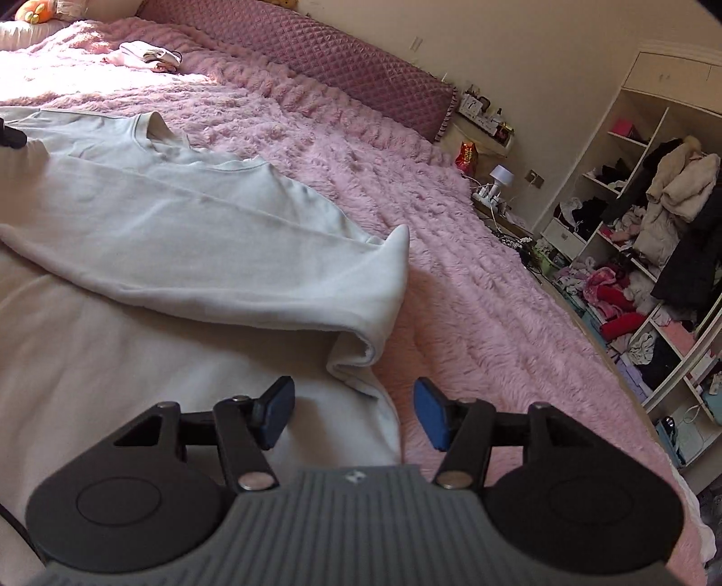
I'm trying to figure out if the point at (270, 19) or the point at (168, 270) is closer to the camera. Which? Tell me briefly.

The point at (168, 270) sits closer.

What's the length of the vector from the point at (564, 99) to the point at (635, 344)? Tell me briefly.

Best guess: 1.81 meters.

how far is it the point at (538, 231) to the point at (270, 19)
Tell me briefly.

About 2.48 meters apart.

